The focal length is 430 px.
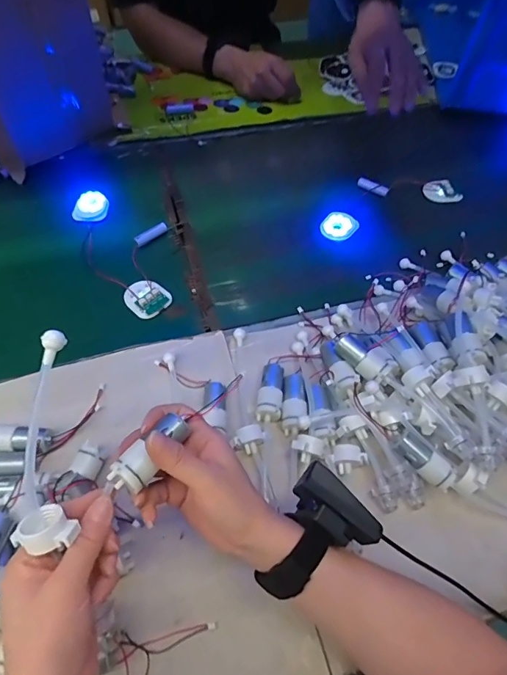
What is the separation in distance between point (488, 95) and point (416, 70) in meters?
0.37

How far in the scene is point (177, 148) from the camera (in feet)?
2.37

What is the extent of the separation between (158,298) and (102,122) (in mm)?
350

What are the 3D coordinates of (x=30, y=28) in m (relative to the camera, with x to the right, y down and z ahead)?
(-0.291, -0.403, 0.562)

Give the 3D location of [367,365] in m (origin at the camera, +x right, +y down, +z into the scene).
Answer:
(0.114, 0.028, 0.431)

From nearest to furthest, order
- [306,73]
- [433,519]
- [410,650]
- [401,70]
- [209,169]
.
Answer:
[410,650]
[433,519]
[401,70]
[209,169]
[306,73]

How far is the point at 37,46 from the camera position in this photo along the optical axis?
579 millimetres

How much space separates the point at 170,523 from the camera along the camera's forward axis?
40.3cm

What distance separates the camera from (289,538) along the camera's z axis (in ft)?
1.04

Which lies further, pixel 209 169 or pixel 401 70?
pixel 209 169

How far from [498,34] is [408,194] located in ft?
1.10

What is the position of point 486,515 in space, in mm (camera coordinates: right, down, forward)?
(222, 170, 412)

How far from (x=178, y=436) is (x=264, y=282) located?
12.10 inches

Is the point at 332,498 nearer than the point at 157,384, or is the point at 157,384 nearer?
the point at 332,498

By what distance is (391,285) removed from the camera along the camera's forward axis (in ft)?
1.85

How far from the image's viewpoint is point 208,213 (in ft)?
2.16

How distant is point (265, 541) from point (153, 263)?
0.39 m

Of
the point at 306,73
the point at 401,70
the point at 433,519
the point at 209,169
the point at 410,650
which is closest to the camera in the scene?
the point at 410,650

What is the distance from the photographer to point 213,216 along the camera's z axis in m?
0.65

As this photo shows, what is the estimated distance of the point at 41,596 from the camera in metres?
0.25

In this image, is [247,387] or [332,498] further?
[247,387]

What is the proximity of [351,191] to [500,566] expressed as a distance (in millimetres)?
532

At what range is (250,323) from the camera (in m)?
0.54
